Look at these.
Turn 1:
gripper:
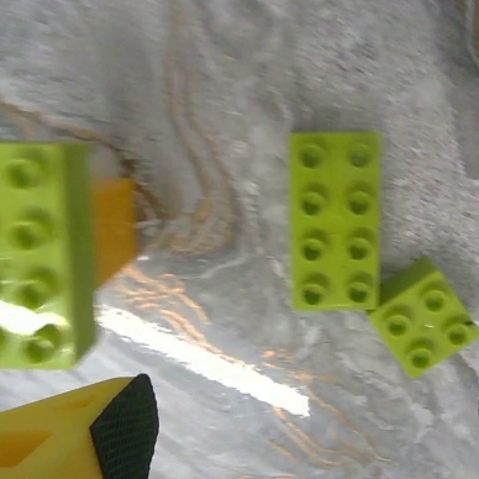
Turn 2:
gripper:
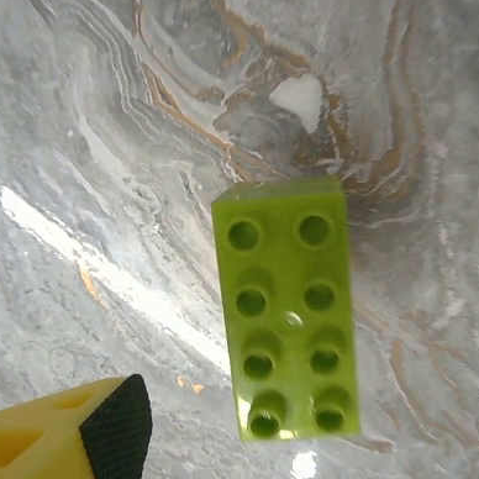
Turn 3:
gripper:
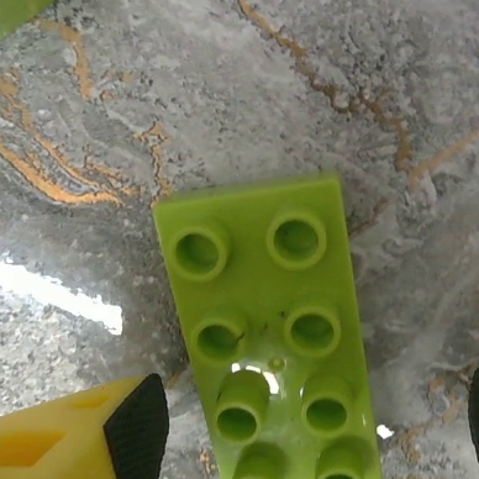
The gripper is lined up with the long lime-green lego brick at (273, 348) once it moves 8 mm to the left and 15 mm up.
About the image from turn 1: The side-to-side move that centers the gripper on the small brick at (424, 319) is 40 mm to the right.
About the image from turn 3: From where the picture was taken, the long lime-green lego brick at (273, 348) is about 84 mm away.
